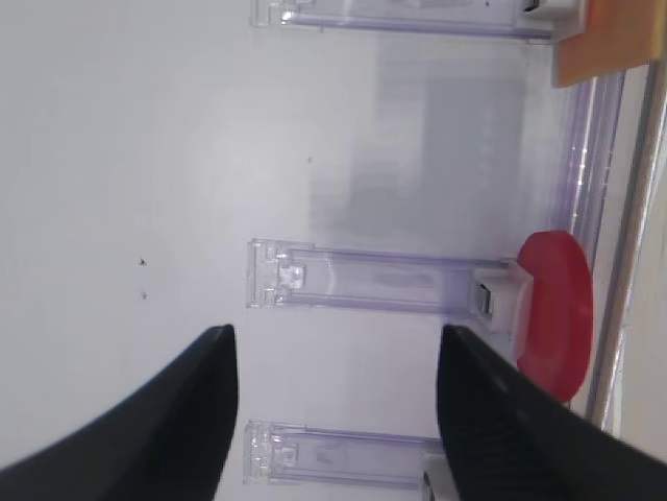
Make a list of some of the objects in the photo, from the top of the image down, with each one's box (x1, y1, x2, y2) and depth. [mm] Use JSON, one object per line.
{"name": "orange wooden block", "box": [557, 0, 667, 87], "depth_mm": 193}
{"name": "clear plastic rail", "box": [248, 240, 509, 317], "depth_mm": 292}
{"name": "white plastic slider", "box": [471, 261, 534, 359], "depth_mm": 248}
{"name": "clear plastic rail", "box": [244, 422, 444, 491], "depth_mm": 316}

